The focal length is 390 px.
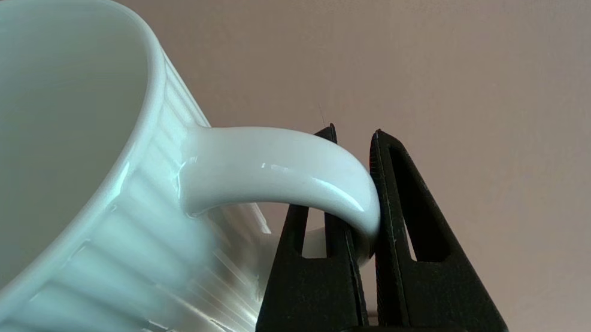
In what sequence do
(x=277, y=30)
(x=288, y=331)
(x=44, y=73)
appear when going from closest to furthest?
(x=288, y=331) < (x=44, y=73) < (x=277, y=30)

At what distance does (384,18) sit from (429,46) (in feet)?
0.111

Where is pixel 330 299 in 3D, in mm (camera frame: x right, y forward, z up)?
(7, 73, -25)

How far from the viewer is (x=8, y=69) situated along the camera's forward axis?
11.1cm

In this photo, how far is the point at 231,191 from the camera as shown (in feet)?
0.256

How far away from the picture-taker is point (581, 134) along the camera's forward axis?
24.1 centimetres

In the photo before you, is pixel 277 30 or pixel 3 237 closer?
pixel 3 237

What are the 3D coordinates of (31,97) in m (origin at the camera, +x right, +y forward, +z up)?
(-0.076, 0.117, 0.020)

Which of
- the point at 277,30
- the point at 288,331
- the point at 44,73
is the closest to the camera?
the point at 288,331

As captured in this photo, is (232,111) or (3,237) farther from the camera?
(232,111)

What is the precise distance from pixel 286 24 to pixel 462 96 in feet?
0.403

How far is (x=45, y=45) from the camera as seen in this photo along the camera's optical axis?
106 millimetres

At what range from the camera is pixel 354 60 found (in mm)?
244

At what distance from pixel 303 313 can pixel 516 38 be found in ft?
0.715

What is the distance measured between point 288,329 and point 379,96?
20.9cm

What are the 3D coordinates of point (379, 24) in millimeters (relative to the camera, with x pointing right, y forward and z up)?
(51, 226, 85)

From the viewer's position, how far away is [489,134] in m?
0.254

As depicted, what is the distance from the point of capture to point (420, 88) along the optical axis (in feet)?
0.808

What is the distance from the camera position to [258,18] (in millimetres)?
236

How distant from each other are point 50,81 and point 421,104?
208 mm

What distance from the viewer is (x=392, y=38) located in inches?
9.06

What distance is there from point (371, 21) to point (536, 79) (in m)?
0.110

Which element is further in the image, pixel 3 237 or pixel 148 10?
pixel 148 10
